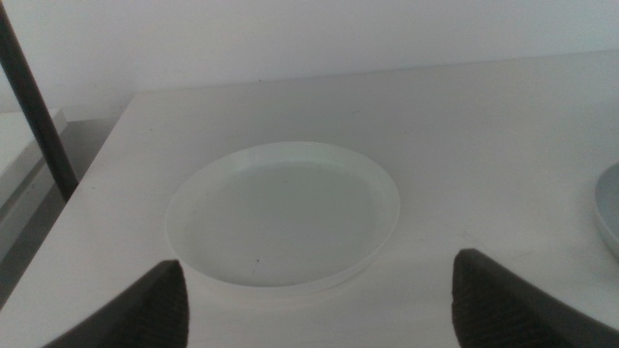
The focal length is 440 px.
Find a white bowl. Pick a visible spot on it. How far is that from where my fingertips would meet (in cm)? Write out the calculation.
Where the fingertips would meet: pixel (328, 281), depth ≈ 11.9 cm
White bowl: pixel (281, 213), depth ≈ 36.8 cm
Ahead = object depth - fingertip depth = 36.8 - 11.9 = 24.9 cm
Right of the fingertips ≈ -3.1 cm
Down from the fingertips ≈ 0.3 cm
Distance = √(ahead² + right² + down²) = √(24.9² + (-3.1)² + 0.3²) = 25.1 cm
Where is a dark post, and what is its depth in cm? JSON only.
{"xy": [35, 97], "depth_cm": 38.3}
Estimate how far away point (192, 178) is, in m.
0.39
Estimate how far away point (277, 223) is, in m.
0.36
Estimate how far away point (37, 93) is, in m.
0.39
